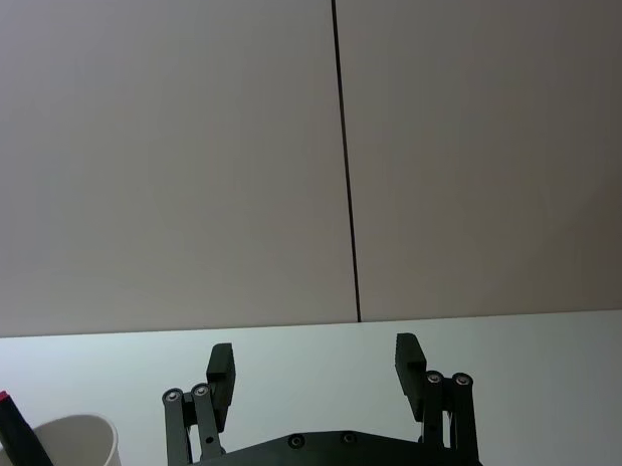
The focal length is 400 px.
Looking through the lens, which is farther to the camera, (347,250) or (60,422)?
(347,250)

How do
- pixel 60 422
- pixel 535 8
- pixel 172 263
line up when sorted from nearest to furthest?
pixel 60 422 < pixel 535 8 < pixel 172 263

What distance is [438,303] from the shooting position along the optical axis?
519 mm

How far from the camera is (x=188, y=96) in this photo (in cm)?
45.2

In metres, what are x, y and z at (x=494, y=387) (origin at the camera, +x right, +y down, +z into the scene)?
(0.190, 0.159, 0.407)

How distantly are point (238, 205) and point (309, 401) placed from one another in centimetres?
24.6

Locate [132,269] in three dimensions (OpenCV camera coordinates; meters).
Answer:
(-0.254, 0.052, 0.556)

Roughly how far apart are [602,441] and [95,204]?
1.998ft

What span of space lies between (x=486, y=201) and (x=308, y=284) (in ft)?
0.796

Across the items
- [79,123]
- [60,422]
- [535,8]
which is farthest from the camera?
[79,123]

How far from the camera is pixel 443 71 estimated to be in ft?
1.340

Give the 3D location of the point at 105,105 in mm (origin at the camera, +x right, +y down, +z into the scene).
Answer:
(-246, -152, 467)

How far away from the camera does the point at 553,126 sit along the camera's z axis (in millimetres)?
414

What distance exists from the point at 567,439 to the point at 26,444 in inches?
16.72

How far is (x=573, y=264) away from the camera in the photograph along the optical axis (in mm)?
472

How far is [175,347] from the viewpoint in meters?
0.546

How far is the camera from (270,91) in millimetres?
439

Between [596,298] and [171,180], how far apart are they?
1.790 ft

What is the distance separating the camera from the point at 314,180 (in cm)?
47.3

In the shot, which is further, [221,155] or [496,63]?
[221,155]

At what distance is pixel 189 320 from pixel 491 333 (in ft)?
1.345

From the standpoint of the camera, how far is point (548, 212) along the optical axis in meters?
0.451
